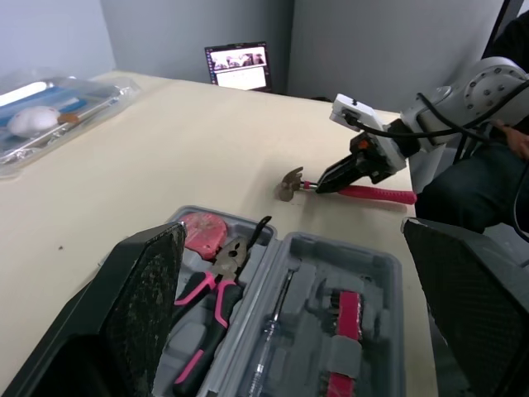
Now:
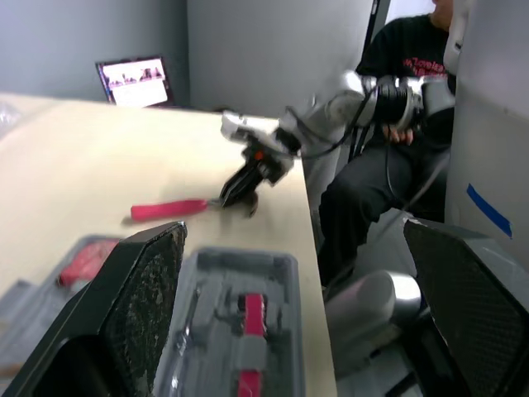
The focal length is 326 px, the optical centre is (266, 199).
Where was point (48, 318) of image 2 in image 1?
hidden
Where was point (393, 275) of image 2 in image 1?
hidden
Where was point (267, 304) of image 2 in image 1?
[364, 306]
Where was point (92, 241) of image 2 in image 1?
[191, 211]
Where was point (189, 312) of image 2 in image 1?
[279, 297]
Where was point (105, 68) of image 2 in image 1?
[212, 53]
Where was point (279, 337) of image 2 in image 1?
[376, 344]
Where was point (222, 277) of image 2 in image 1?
[315, 267]
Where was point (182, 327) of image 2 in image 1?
[271, 312]
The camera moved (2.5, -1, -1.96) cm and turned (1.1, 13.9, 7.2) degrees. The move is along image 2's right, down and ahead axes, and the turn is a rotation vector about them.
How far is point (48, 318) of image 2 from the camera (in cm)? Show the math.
In image 1: hidden, so can't triangulate
Estimated depth: about 28.1 cm
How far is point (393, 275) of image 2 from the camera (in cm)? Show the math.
In image 1: hidden, so can't triangulate
Estimated depth: about 44.0 cm
